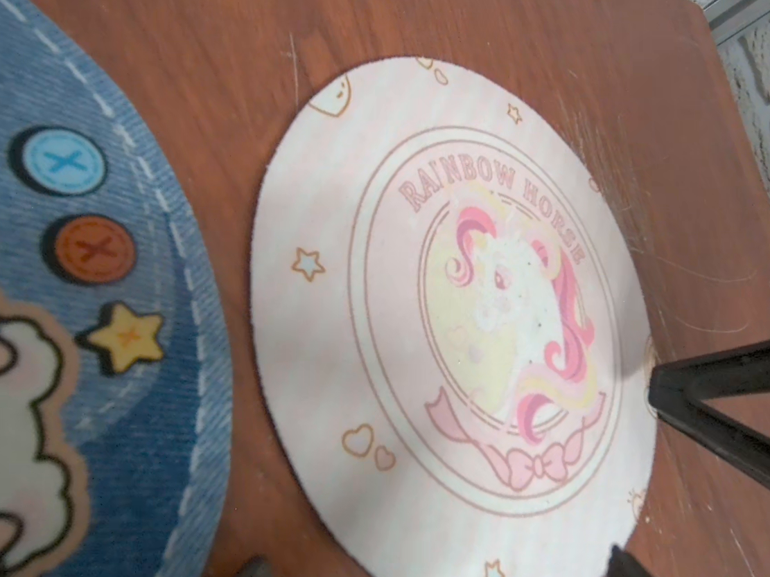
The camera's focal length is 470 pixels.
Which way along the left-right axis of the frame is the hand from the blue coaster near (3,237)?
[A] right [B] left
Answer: A
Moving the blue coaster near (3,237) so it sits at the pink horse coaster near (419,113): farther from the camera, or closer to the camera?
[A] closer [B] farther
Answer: B
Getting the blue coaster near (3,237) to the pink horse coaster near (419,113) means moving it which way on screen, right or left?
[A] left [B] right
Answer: B
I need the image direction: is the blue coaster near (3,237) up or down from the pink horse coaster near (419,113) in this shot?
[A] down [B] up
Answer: A
